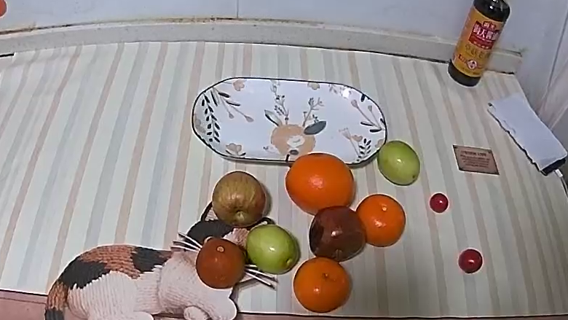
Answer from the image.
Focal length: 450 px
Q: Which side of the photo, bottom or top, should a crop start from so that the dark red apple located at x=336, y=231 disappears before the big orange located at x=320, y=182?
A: bottom
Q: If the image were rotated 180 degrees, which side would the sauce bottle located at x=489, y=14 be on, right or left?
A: left
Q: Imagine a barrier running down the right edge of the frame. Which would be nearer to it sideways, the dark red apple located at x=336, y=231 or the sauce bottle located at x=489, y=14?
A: the sauce bottle
